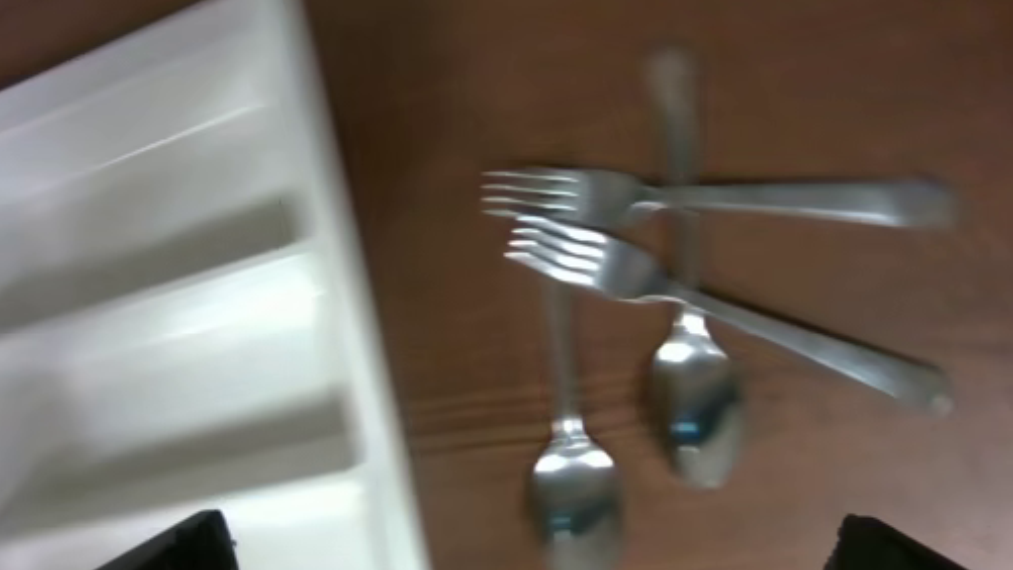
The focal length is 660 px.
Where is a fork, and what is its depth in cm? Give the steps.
Pixel: (575, 255)
Edge pixels: (512, 232), (946, 386)
Apparent span = sqrt((946 - 512)**2 + (386 - 232)**2) = 461 px
True span ~ 19.8 cm
Distance from the camera = focal length * true span / apparent span = 660 * 19.8 / 461 = 28.3 cm
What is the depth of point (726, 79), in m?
0.284
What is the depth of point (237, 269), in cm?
29.8
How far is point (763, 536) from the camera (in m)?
0.289
